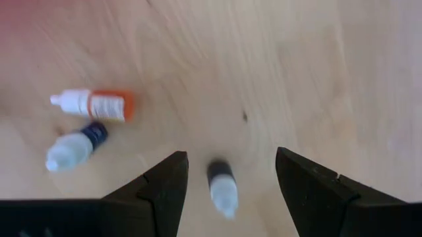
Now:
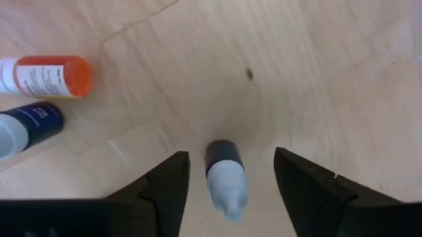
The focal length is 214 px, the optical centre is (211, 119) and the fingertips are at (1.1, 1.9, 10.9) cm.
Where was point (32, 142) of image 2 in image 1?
[92, 151]
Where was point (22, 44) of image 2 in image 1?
[88, 80]
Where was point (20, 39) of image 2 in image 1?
[87, 76]
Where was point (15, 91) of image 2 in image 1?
[85, 114]
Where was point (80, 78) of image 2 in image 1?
[128, 107]
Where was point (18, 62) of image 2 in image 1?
[91, 94]
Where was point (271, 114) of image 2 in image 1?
[256, 145]
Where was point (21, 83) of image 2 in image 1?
[92, 108]
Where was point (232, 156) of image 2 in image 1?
[227, 171]
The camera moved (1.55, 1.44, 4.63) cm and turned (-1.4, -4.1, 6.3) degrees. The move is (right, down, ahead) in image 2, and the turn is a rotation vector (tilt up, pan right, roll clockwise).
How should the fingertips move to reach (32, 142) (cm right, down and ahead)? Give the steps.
Match in image 1: (92, 151)
Lens distortion: small
Without the rotation = (92, 151) rotated by (1.4, 4.1, -6.3) degrees = (115, 156)
Disparity in x = 115 - 32 = 83 px
Pixels from centre = 115 - 211 = -96 px
Depth = (focal length · move right - pixels from centre · move ahead) / disparity = (214 · 1.55 - (-96) · 4.63) / 83 = (331.7 - (-444.48)) / 83 = 776.18 / 83 = 9.4 cm
Right of the camera = (x - centre x) · depth / focal length = (32 - 211) · 9.4 / 214 = -7.9 cm
Down from the camera = (y - centre y) · depth / focal length = (142 - 119) · 9.4 / 214 = 1.0 cm
From the fingertips = (right, down, depth) - fingertips = (-7.9, 1.0, 9.4) - (1.1, 1.9, 10.9) = (-9.0, -0.9, -1.5) cm
Between the fingers? no
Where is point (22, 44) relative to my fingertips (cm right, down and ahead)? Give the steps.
Match in image 1: (88, 80)
Lens distortion: small
Without the rotation = (88, 80) rotated by (1.4, 4.1, -6.3) degrees = (104, 89)
Disparity in x = 104 - 22 = 82 px
Pixels from centre = 104 - 211 = -107 px
Depth = (focal length · move right - pixels from centre · move ahead) / disparity = (214 · 1.55 - (-107) · 4.63) / 82 = (331.7 - (-495.41)) / 82 = 827.11 / 82 = 10.1 cm
Right of the camera = (x - centre x) · depth / focal length = (22 - 211) · 10.1 / 214 = -8.9 cm
Down from the camera = (y - centre y) · depth / focal length = (44 - 119) · 10.1 / 214 = -3.5 cm
From the fingertips = (right, down, depth) - fingertips = (-8.9, -3.5, 10.1) - (1.1, 1.9, 10.9) = (-10.0, -5.4, -0.8) cm
Between the fingers? no
